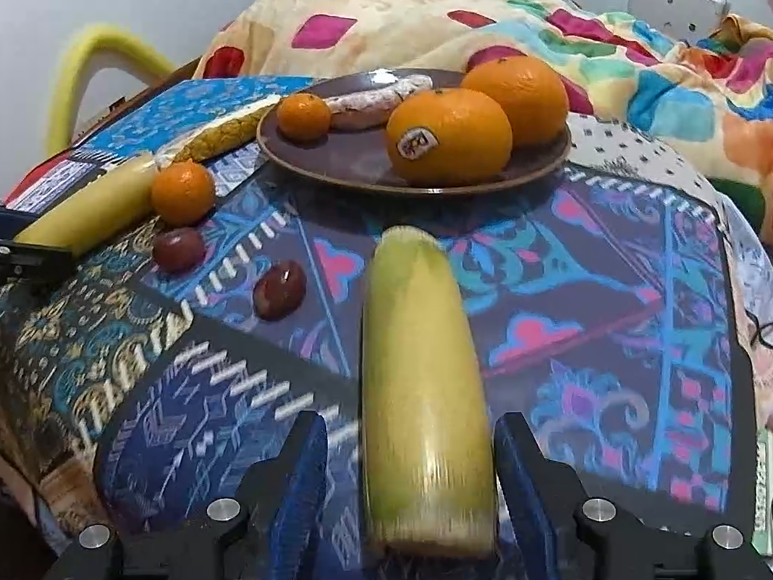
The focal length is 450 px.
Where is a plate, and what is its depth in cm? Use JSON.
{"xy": [349, 158], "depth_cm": 24.8}
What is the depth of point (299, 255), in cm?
19.9
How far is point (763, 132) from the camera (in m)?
0.390
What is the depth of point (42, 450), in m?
0.149
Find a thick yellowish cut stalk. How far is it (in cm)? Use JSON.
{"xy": [429, 481], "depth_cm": 10.3}
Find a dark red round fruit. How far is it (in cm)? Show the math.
Position in the image: (276, 295)
Endpoints: (255, 312), (304, 271)
Apparent size = sqrt((304 - 255)^2 + (312 - 271)^2) = 64 px
Real size ≈ 2.6 cm
Depth = focal length * real size / apparent size = 450 * 2.6 / 64 = 18.3 cm
